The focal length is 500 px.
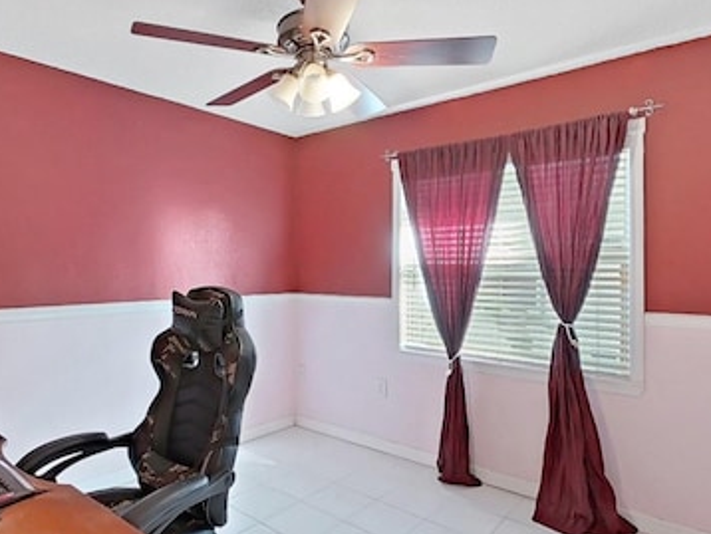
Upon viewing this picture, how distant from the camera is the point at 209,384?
1783mm

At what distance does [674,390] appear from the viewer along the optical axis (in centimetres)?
257

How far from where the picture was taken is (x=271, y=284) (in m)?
3.87

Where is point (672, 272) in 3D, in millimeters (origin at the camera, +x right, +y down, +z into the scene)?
(1502, 26, 2600)

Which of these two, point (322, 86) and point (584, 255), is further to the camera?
point (584, 255)

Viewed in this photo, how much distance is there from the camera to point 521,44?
8.47ft

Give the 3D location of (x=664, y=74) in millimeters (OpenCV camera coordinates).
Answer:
(1471, -941, 2601)

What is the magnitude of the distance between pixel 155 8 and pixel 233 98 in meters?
0.49

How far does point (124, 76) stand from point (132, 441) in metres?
2.06

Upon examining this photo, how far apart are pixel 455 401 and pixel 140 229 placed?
222 centimetres

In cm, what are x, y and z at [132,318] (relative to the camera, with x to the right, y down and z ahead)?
(-140, 32, 295)

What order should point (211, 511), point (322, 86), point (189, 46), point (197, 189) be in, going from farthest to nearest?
point (197, 189) → point (189, 46) → point (322, 86) → point (211, 511)

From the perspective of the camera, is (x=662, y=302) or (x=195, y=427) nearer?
(x=195, y=427)

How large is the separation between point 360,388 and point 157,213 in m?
1.88

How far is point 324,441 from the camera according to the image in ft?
12.2

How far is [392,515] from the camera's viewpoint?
271cm

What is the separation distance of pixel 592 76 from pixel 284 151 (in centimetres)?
220

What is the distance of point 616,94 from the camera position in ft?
8.93

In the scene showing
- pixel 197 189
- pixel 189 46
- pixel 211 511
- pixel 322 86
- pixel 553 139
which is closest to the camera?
pixel 211 511

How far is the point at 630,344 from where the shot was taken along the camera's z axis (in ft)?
8.82

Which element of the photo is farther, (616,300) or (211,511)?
(616,300)

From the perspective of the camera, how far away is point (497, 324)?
3.09 m

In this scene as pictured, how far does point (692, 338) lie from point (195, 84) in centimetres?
295
